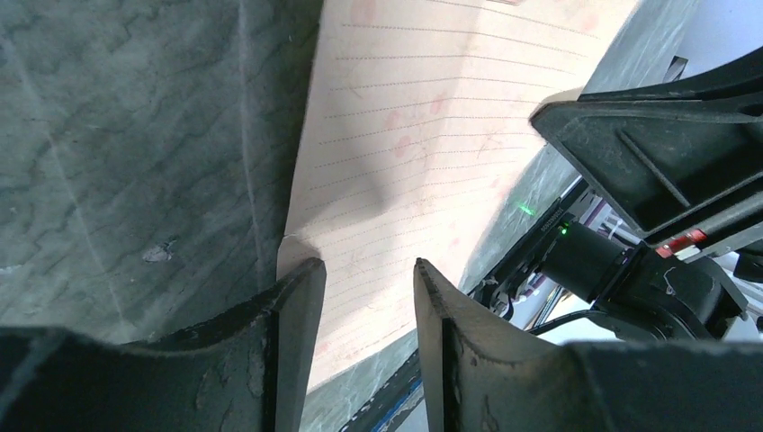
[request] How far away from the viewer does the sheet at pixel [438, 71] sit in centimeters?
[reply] 14.0 cm.
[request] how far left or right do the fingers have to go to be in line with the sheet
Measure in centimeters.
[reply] Right: 2.6 cm.
